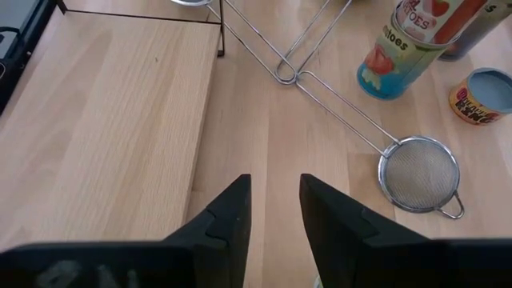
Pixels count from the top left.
If the gripper swept sideways toward the yellow label at (462, 102), which of its sides, right or left, would the gripper reach last, as seen from the camera?
Answer: right
After giving the photo a quarter turn to the right, is the gripper below or above the yellow label at (462, 102)?
Answer: above
If a plan requires the labelled tomato can at (400, 55) to be left of the gripper in the camera view, is that requirement met?
Answer: no
